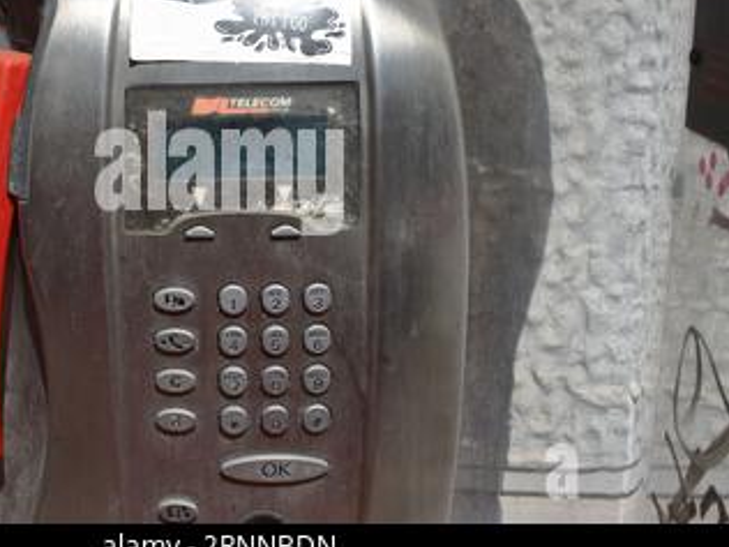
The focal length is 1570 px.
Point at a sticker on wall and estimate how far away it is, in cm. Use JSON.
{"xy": [241, 3], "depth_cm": 79.9}
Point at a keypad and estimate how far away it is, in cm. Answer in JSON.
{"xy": [238, 361], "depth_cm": 80.4}
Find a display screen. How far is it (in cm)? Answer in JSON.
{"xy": [241, 155], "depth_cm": 79.3}
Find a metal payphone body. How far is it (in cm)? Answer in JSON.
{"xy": [241, 278], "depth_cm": 79.7}
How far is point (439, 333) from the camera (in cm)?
82.2
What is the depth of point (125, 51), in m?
0.793
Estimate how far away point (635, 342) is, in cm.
105.2
